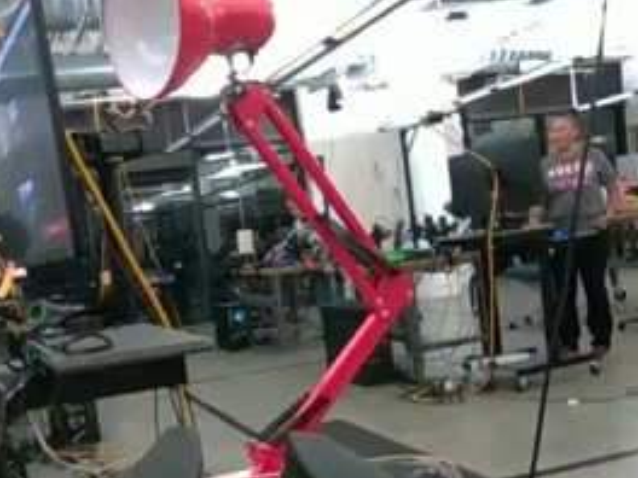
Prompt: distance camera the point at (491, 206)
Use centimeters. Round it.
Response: 457 cm.

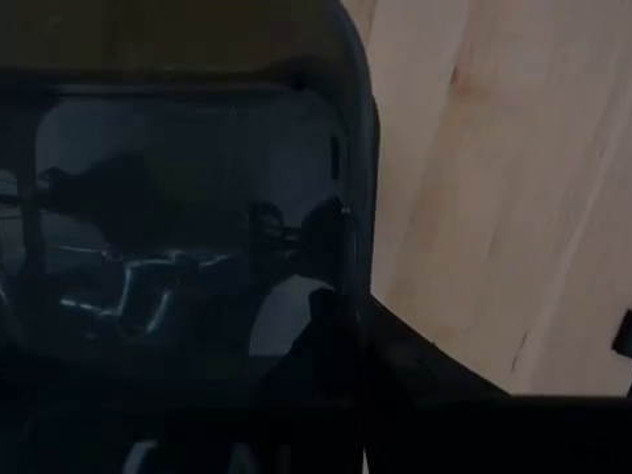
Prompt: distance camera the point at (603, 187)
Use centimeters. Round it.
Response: 23 cm.

